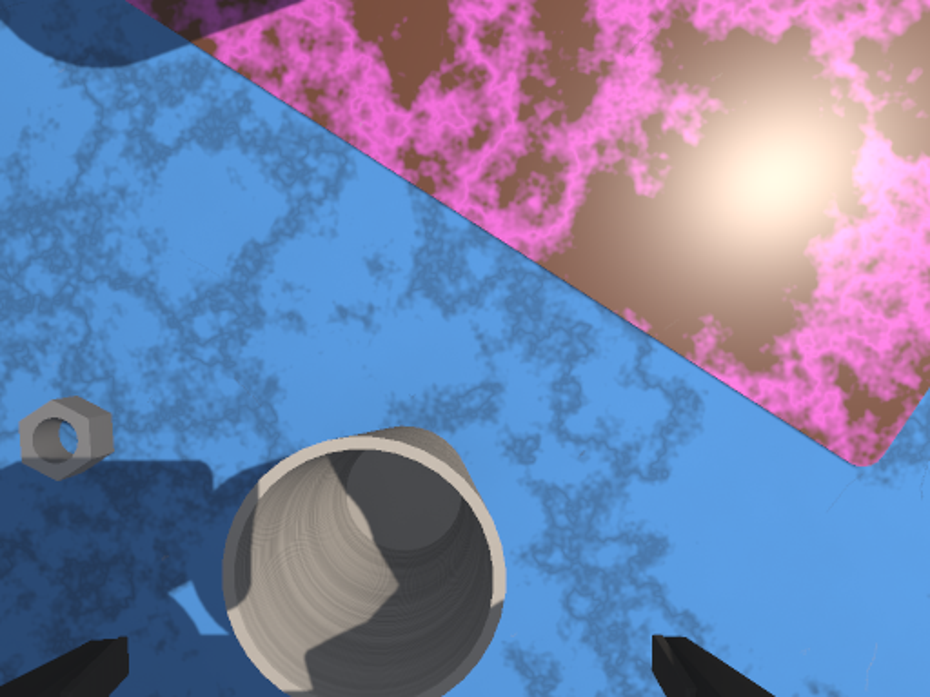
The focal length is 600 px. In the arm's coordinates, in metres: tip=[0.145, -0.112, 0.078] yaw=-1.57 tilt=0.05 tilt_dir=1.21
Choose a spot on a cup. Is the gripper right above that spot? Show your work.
Cup: at (366, 569)
Where the gripper would land: (441, 476)
Gap right in the picture ≈ -0.025 m
Gap up in the picture ≈ -0.028 m
Picture right, in the arm's axes = (cos(yaw), sin(yaw)) = (cos(-1.57), sin(-1.57)) = (0.001, -1.000)
Picture up, in the arm's axes = (-sin(yaw), cos(yaw)) = (1.000, 0.001)
Move = gap right × picture right + gap up × picture up = -0.025 × (0.001, -1.000) + (-0.028) × (1.000, 0.001) = (-0.028, 0.025) m
Goal = tip + move = (0.145, -0.112) + (-0.028, 0.025) = (0.117, -0.087) m
Length of the move = √((-0.028)² + 0.025²) = 0.038 m
Lined up (within 0.02 m)? 0.038 ≥ 0.02, so no
